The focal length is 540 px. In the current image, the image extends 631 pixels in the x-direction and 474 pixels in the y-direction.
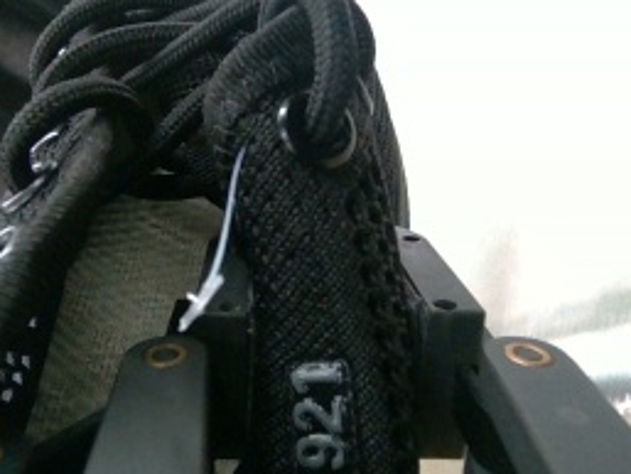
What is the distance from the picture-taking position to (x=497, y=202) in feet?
1.710

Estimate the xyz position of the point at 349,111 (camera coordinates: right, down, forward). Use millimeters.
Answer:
(5, -20, 88)

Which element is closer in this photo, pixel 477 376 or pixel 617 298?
pixel 477 376

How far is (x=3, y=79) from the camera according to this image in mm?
1293

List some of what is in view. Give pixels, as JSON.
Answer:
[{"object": "knotted laces", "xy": [239, 55]}]

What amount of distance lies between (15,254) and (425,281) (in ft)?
0.221

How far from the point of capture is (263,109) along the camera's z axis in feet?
0.292

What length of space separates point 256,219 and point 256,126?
16 millimetres

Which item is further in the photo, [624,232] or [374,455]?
[624,232]

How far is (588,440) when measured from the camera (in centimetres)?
6.4

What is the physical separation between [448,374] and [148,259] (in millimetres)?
66

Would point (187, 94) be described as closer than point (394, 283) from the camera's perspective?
No

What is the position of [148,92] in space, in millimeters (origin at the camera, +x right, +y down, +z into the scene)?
(-37, -32, 114)

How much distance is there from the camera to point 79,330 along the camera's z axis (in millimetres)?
98

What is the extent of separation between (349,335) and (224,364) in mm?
20

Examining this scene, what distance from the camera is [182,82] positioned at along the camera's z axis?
0.114 m

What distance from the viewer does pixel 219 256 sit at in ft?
0.292

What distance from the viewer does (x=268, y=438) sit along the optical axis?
0.083m
